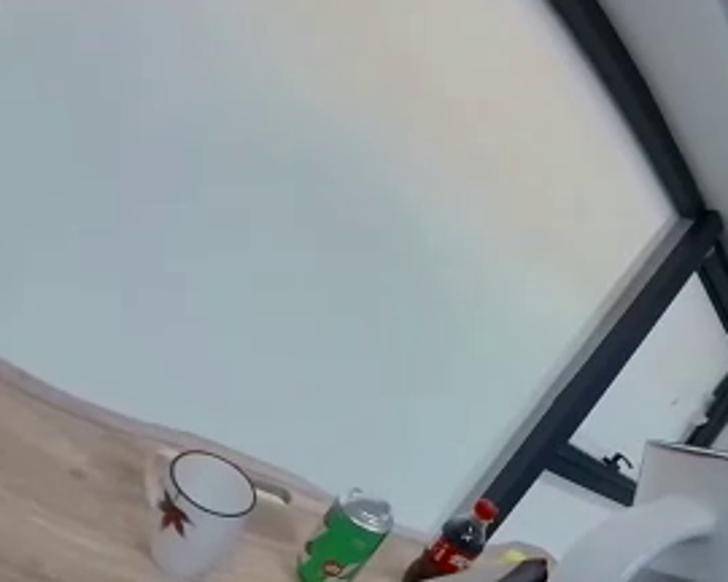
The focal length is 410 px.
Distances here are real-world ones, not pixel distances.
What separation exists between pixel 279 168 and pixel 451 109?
34.3 cm

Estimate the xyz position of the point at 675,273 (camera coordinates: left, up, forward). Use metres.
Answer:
(-0.837, 0.082, 0.918)

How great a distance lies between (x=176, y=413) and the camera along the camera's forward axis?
0.842 meters

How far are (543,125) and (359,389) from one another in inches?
28.01

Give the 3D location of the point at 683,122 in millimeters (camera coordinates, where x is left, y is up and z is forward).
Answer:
(-713, 456, 770)

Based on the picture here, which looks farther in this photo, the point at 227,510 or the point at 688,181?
the point at 688,181

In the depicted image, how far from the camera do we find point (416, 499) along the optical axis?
1.027m

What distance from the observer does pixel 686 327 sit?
105.3 centimetres

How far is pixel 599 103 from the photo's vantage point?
851 millimetres

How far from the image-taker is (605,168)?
898mm

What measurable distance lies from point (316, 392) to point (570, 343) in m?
0.667

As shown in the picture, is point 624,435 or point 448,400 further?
point 624,435

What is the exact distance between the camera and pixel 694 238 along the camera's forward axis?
0.908 metres

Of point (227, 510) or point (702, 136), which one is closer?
point (227, 510)

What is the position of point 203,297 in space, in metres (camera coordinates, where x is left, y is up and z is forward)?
(0.294, -0.007, 0.807)

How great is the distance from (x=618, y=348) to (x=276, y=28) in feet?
3.460

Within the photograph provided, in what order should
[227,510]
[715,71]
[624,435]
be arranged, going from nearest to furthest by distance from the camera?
[227,510], [715,71], [624,435]

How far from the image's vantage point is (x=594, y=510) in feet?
3.761

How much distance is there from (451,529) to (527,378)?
2.166 feet

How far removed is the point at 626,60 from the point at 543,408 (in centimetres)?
92.0

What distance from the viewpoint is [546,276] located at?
944 mm

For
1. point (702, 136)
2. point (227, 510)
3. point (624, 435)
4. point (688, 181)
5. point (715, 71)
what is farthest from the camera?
point (624, 435)

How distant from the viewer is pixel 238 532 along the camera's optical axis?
33.1cm
